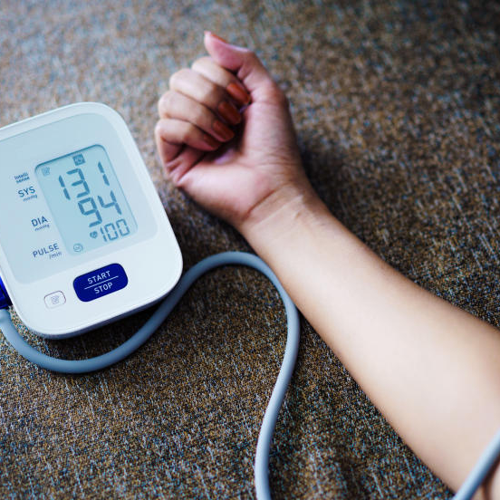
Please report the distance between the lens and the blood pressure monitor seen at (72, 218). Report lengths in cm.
Roughly 52.1 cm from the viewpoint.
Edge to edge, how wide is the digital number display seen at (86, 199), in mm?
About 46 mm.
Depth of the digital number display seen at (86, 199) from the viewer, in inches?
Roughly 20.6 in from the viewpoint.
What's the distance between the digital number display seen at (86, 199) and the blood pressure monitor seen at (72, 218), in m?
Approximately 0.014 m.
